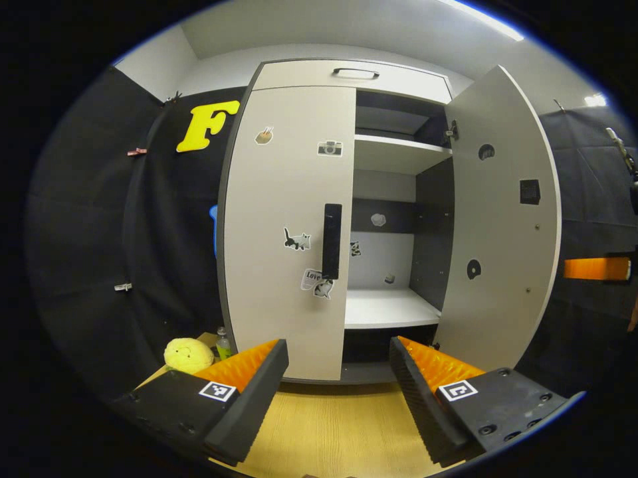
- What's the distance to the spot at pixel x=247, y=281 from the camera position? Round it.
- 41 centimeters.
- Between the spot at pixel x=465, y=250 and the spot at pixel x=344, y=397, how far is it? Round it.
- 57 centimeters.
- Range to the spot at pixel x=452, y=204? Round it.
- 43 centimeters.
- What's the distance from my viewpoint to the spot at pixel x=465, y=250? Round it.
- 36 centimeters.
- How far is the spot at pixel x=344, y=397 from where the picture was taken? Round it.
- 46 centimeters.
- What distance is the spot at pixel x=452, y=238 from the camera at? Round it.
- 43 centimeters.
